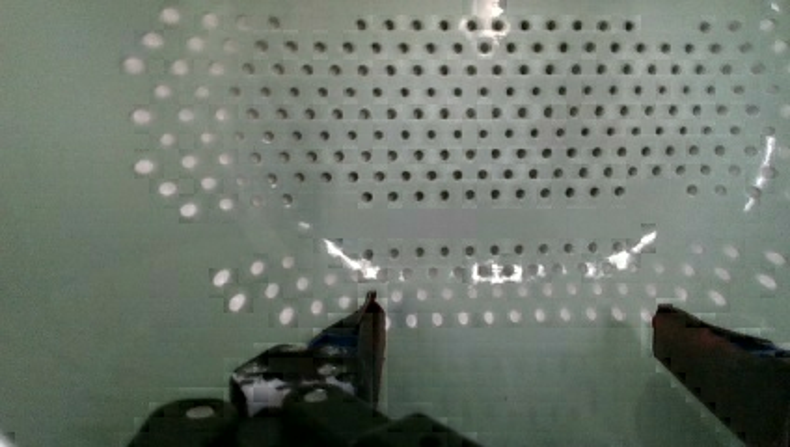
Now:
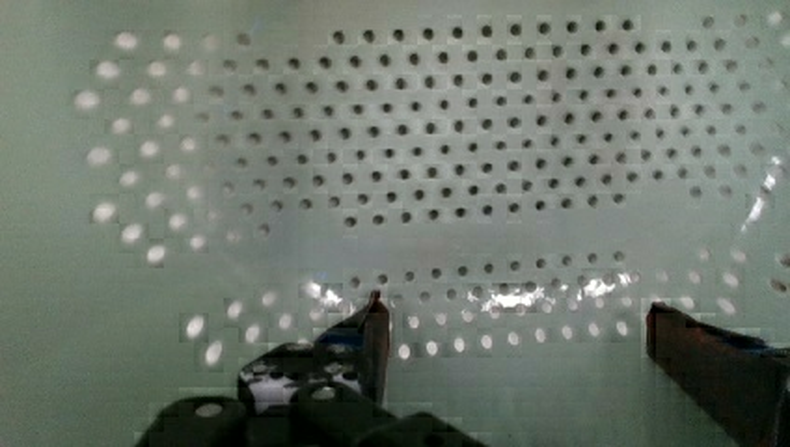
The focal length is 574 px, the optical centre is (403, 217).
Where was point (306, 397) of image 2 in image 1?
on the gripper
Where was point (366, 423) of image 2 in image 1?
on the gripper
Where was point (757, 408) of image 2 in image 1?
on the gripper
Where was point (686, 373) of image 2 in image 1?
on the gripper
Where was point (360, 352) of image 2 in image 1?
on the gripper
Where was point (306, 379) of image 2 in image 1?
on the gripper
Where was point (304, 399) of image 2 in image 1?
on the gripper
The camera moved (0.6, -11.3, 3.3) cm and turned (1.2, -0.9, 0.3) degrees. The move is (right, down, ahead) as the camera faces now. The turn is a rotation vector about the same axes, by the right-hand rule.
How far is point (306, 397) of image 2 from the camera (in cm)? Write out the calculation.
Same point in image 1: it moves with the camera, so can't triangulate
Depth by eye ≈ 10.2 cm
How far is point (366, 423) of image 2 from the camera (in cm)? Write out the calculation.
Same point in image 1: it moves with the camera, so can't triangulate
Depth by eye ≈ 9.3 cm
